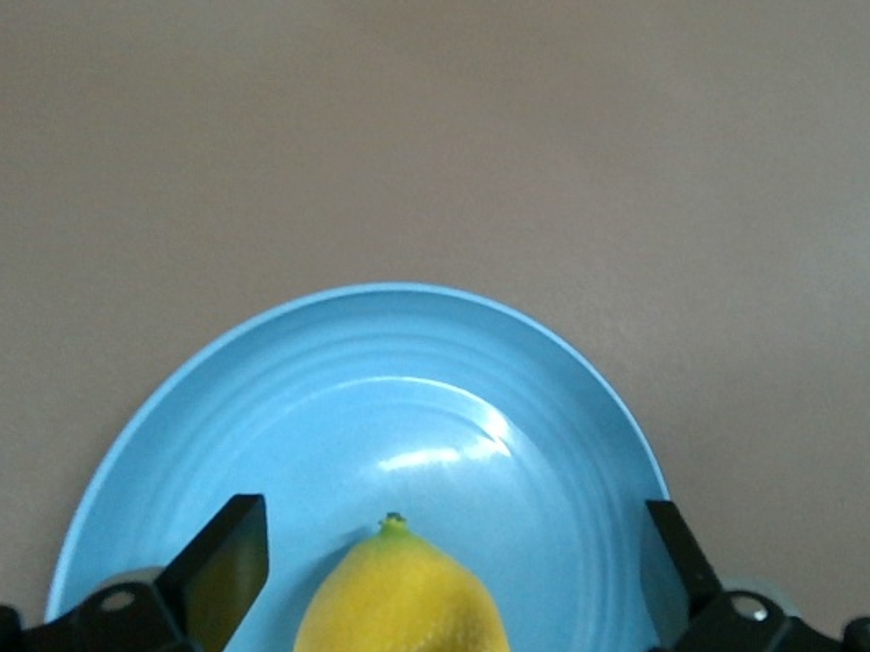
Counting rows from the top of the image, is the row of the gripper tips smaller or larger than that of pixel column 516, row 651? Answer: The row number is smaller for the gripper tips.
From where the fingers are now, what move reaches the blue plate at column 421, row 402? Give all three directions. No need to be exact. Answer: To bring the fingertips to the blue plate at column 421, row 402, the gripper must move 1 in left, 1 in up and 3 in forward.
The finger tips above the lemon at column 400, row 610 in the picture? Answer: Yes.
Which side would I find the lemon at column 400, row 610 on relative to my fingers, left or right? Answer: Horizontally, the lemon at column 400, row 610 is offset from the gripper to the left.
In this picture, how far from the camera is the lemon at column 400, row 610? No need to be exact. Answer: Along the camera's viewing axis, the lemon at column 400, row 610 is 6 in out.
